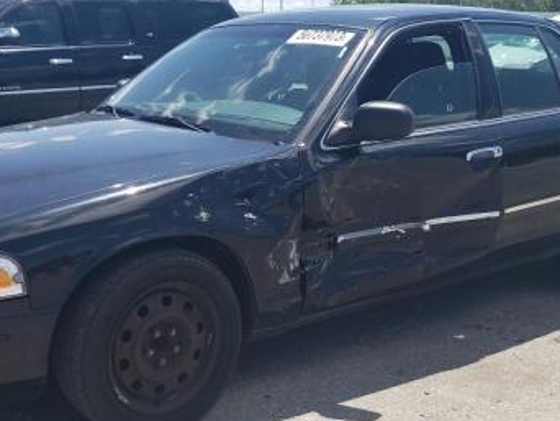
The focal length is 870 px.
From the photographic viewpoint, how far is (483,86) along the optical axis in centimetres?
452

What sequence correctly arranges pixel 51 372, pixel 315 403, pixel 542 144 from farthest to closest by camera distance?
pixel 542 144 > pixel 315 403 > pixel 51 372

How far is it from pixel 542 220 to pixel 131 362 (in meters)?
2.58

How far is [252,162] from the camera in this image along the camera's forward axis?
138 inches

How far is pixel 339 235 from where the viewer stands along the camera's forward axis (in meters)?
3.77

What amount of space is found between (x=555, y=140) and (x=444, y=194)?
94cm

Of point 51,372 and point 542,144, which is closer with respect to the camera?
point 51,372

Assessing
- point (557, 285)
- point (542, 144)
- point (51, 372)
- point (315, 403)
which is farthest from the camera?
point (557, 285)

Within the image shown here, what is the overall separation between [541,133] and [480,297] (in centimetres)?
110

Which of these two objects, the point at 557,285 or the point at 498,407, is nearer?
the point at 498,407

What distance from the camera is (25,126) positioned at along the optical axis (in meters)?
4.17

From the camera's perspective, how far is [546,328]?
4.77m

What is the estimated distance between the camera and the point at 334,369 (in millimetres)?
4090

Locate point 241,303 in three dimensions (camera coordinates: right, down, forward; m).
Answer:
(-0.16, 0.39, 3.59)

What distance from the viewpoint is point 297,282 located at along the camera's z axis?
3.65m

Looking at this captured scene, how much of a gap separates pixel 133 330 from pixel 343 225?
1082mm

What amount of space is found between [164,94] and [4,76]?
5226 mm

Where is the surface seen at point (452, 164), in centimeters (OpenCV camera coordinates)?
(82, -22, 422)

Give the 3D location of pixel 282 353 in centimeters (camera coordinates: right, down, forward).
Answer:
(1, 70, 427)

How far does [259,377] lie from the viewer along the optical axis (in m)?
3.97

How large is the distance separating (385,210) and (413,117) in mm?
432

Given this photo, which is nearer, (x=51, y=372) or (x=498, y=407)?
(x=51, y=372)

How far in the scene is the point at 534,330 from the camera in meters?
4.74
